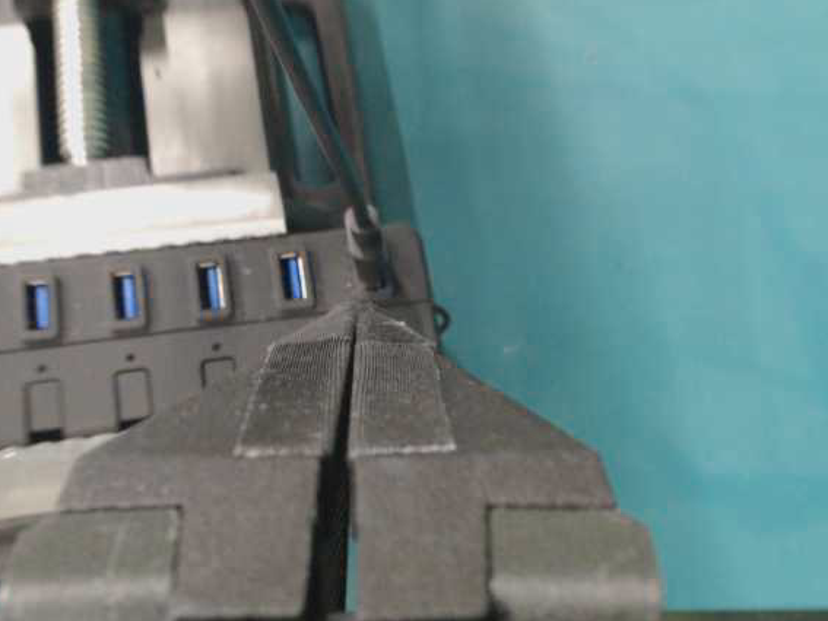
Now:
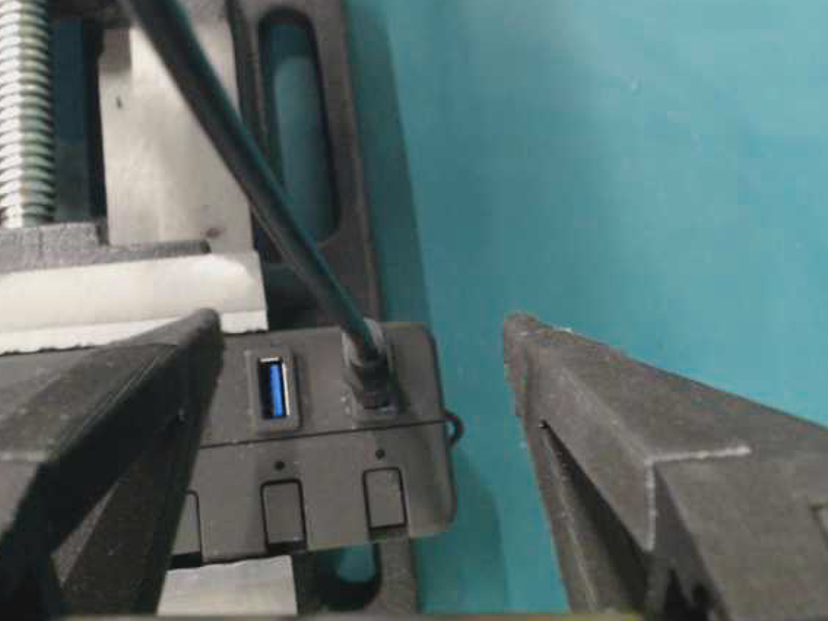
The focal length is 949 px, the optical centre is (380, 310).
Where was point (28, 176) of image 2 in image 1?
[89, 126]
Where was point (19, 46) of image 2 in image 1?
[78, 29]
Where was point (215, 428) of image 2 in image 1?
[247, 308]
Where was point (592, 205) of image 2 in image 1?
[556, 152]
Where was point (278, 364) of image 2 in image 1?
[295, 259]
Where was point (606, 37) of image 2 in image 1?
[563, 15]
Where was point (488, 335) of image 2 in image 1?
[471, 261]
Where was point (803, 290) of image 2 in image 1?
[741, 217]
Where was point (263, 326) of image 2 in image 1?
[282, 230]
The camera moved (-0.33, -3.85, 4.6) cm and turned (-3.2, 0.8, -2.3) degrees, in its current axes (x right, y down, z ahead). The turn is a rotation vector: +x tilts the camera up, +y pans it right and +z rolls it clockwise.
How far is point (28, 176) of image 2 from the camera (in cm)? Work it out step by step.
Match in image 1: (89, 126)
Lens distortion: small
With the camera's turn undone = (89, 126) rotated by (3.2, -0.8, 2.3) degrees = (79, 57)
Parallax in y = 57 - 176 = -119 px
Pixels from centre = 57 - 310 = -253 px
Depth = (focal length * move down - pixels from centre * move ahead) / parallax = (949 * (-3.85) - (-253) * 4.6) / (-119) = (-3653.65 - (-1163.8)) / (-119) = -2489.85 / (-119) = 20.9 cm
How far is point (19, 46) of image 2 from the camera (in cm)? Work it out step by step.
Match in image 1: (78, 29)
Lens distortion: small
With the camera's turn undone = (78, 29) rotated by (3.2, -0.8, 2.3) degrees = (70, -44)
Parallax in y = -44 - 46 = -90 px
Pixels from centre = -44 - 310 = -354 px
Depth = (focal length * move down - pixels from centre * move ahead) / parallax = (949 * (-3.85) - (-354) * 4.6) / (-90) = (-3653.65 - (-1628.4)) / (-90) = -2025.25 / (-90) = 22.5 cm
